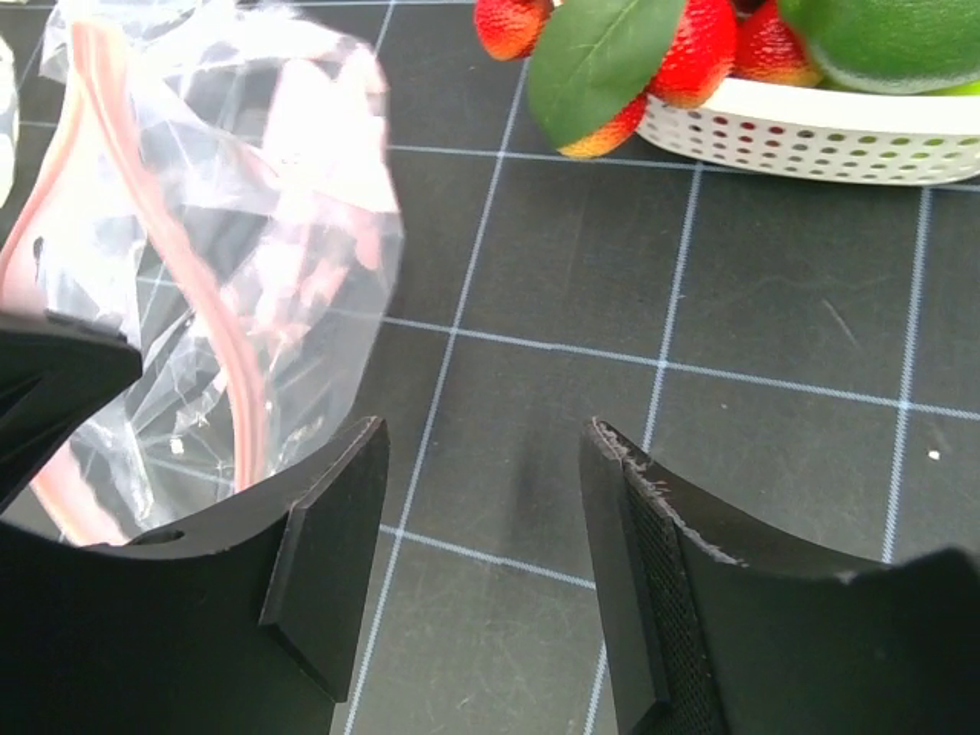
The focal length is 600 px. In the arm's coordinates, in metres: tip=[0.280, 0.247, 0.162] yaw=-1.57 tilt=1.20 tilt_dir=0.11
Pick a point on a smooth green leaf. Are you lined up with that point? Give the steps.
Smooth green leaf: pixel (601, 49)
Where the gripper would land if lowered vertically: (572, 497)
Error right in the picture: about 0.034 m
Error up in the picture: about 0.137 m
Picture right, in the arm's axes = (cos(yaw), sin(yaw)) = (cos(-1.57), sin(-1.57)) = (0.001, -1.000)
Picture up, in the arm's axes = (-sin(yaw), cos(yaw)) = (1.000, 0.001)
Move = error right * picture right + error up * picture up = 0.034 * (0.001, -1.000) + 0.137 * (1.000, 0.001) = (0.137, -0.034) m
Target = tip + move = (0.280, 0.247) + (0.137, -0.034) = (0.417, 0.213) m
Length of the move = sqrt(0.137^2 + (-0.034)^2) = 0.141 m
Lined up (within 0.02 m)? 0.141 >= 0.02, so no
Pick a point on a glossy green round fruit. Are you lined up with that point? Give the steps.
Glossy green round fruit: pixel (882, 46)
Where the gripper would land if lowered vertically: (572, 497)
Error right in the picture: about 0.119 m
Error up in the picture: about 0.124 m
Picture right, in the arm's axes = (cos(yaw), sin(yaw)) = (cos(-1.57), sin(-1.57)) = (0.001, -1.000)
Picture up, in the arm's axes = (-sin(yaw), cos(yaw)) = (1.000, 0.001)
Move = error right * picture right + error up * picture up = 0.119 * (0.001, -1.000) + 0.124 * (1.000, 0.001) = (0.124, -0.119) m
Target = tip + move = (0.280, 0.247) + (0.124, -0.119) = (0.404, 0.128) m
Length of the move = sqrt(0.124^2 + (-0.119)^2) = 0.172 m
Lined up (within 0.02 m)? 0.172 >= 0.02, so no
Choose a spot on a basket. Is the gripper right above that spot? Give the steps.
Basket: pixel (937, 130)
Where the gripper would land if lowered vertically: (572, 497)
Error right in the picture: about 0.143 m
Error up in the picture: about 0.112 m
Picture right, in the arm's axes = (cos(yaw), sin(yaw)) = (cos(-1.57), sin(-1.57)) = (0.001, -1.000)
Picture up, in the arm's axes = (-sin(yaw), cos(yaw)) = (1.000, 0.001)
Move = error right * picture right + error up * picture up = 0.143 * (0.001, -1.000) + 0.112 * (1.000, 0.001) = (0.112, -0.143) m
Target = tip + move = (0.280, 0.247) + (0.112, -0.143) = (0.392, 0.104) m
Length of the move = sqrt(0.112^2 + (-0.143)^2) = 0.182 m
Lined up (within 0.02 m)? 0.182 >= 0.02, so no
